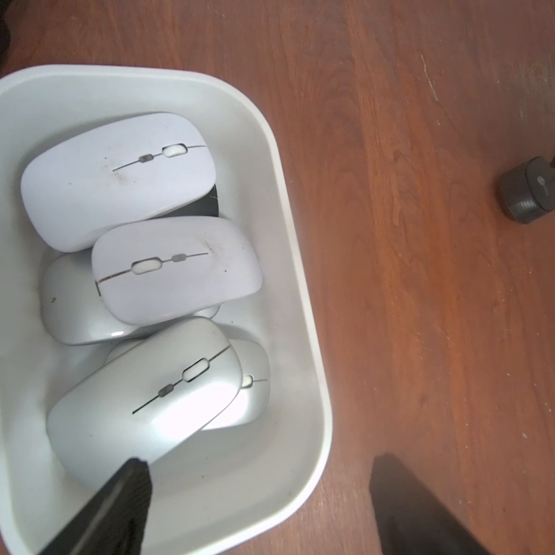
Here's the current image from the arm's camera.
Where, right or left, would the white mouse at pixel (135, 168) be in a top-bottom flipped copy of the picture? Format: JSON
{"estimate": "left"}
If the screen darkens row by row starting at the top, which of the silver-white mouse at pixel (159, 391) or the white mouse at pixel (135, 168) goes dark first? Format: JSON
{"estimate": "the white mouse"}
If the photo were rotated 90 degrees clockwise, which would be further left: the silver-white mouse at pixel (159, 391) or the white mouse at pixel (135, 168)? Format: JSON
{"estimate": "the silver-white mouse"}
